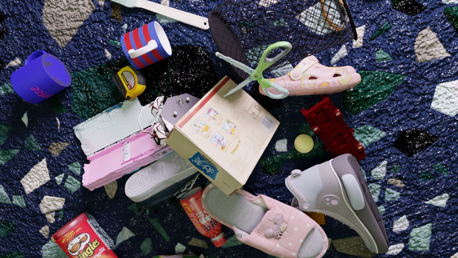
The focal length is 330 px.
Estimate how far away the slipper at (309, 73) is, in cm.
64.7
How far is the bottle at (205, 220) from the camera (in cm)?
74.0
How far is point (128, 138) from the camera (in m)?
0.702
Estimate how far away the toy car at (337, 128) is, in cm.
67.0
